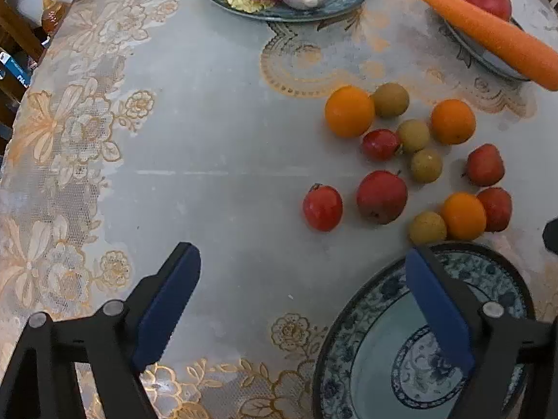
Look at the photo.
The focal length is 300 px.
Q1. A tool is carried from the small red tomato seen at (322, 204) straight over to the carrot. Does it head left or right in the picture?
A1. right

Q2. If the small red tomato seen at (322, 204) and the carrot traded places in a tray, with the carrot moving to where the small red tomato seen at (322, 204) is, which way in the image would the carrot move, right or left?
A2. left

Q3. To hide the part of the blue-patterned plate seen at (386, 392), which half of the photo should you cover, the left or right?
A3. right

